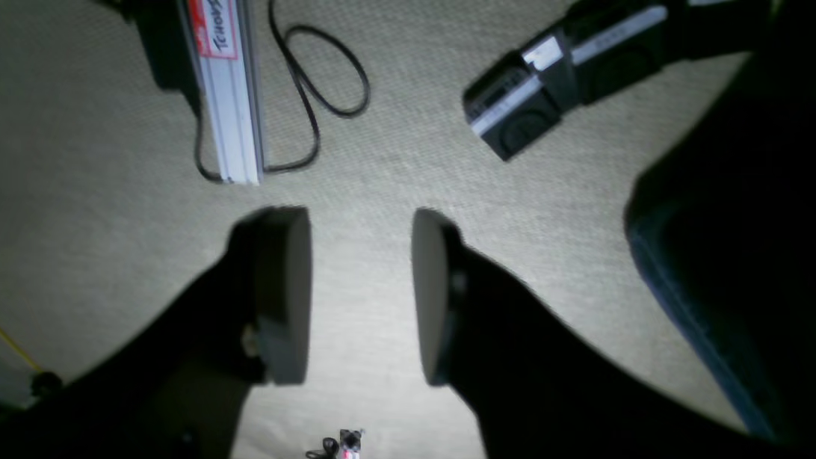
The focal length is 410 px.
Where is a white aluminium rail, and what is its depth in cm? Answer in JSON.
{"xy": [224, 90], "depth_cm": 57.8}
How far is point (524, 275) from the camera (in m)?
0.798
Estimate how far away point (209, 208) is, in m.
0.829
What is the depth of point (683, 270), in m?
0.536
